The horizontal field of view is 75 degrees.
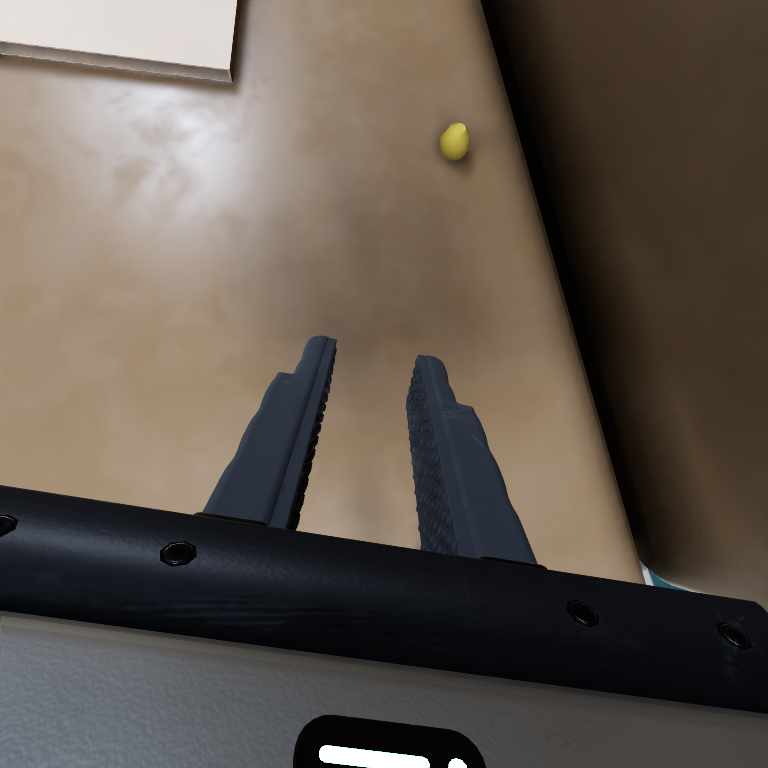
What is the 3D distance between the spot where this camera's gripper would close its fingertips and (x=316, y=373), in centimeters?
4.8

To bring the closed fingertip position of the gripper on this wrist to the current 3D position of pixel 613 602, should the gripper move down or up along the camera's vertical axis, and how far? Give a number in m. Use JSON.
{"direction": "down", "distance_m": 0.038}

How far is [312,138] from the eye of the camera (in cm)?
28.6

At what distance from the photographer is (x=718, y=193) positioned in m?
0.200

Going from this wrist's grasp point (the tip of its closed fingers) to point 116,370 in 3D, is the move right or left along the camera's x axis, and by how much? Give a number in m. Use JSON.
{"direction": "left", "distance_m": 0.130}

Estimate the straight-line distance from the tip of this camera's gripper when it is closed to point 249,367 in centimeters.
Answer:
8.3

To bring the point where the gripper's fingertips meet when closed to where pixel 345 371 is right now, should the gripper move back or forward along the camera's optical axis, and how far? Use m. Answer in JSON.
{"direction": "forward", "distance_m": 0.057}

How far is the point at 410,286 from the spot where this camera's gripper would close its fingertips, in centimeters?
8.8

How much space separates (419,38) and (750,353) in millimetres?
259

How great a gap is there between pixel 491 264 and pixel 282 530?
24.1 centimetres

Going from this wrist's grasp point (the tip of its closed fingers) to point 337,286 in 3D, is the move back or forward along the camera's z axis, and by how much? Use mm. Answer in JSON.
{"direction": "forward", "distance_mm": 64}

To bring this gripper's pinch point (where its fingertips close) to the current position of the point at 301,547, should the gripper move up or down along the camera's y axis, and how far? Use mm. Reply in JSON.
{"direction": "down", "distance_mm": 29}

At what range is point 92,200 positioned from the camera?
0.868 ft

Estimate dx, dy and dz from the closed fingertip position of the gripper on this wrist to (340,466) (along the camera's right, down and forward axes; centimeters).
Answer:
(-1.7, 4.7, 4.8)

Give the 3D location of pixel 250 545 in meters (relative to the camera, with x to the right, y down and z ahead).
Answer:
(-0.019, 0.024, 0.073)

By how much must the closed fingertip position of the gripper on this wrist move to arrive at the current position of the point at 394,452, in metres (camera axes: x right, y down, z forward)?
(0.010, 0.040, 0.052)

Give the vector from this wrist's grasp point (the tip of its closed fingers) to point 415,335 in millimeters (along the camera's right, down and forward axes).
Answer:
(22, -22, 65)

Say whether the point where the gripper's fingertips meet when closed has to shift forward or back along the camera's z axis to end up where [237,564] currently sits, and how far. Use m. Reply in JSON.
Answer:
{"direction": "back", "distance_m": 0.139}

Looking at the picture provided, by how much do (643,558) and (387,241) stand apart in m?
0.240

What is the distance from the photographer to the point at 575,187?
291 millimetres
